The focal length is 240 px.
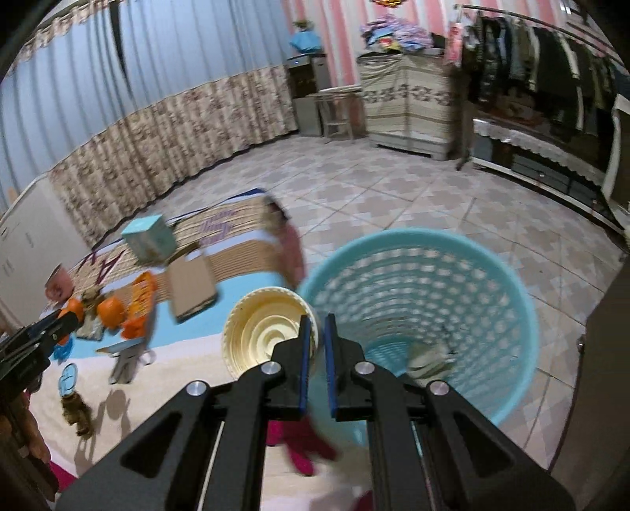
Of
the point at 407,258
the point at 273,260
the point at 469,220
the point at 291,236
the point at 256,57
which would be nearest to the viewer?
the point at 407,258

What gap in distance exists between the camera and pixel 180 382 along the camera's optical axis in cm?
20.2

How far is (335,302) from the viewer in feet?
0.952

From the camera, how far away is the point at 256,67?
6.827 feet

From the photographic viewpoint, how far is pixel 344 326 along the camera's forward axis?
32.4 centimetres

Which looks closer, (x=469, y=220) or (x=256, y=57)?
(x=469, y=220)

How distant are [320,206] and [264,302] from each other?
4.150ft

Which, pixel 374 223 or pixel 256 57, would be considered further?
pixel 256 57

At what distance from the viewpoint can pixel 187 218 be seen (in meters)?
0.471

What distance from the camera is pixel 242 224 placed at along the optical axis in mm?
406

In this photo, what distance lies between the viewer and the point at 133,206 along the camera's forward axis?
1900mm

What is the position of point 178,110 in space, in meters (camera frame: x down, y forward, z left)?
(-1.480, 1.813, 1.376)

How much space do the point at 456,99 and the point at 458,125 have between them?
23.8 cm

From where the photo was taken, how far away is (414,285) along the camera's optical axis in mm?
330

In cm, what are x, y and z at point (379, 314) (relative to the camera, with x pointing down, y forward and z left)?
(8.9, 36.6, -10.0)

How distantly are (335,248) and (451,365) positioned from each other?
2.624 ft

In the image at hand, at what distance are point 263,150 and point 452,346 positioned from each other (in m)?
2.703

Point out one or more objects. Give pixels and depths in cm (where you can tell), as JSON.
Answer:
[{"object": "brown scrap", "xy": [77, 409]}, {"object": "light blue basket", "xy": [433, 283], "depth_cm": 31.2}, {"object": "cream lid", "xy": [264, 332], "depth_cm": 13.7}]
